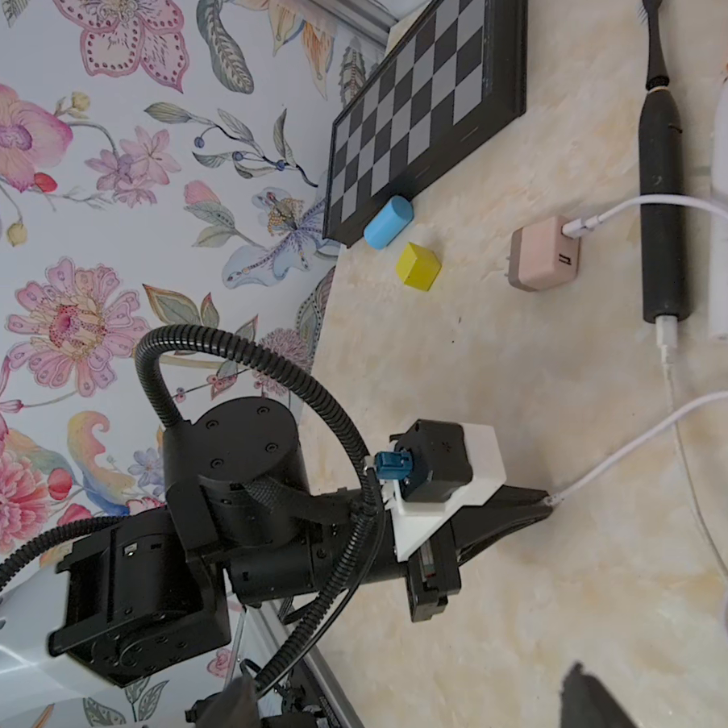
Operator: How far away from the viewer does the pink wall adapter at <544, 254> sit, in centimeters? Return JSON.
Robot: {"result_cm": 37.8}
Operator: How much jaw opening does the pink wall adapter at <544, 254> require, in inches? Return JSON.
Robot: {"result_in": 2.0}
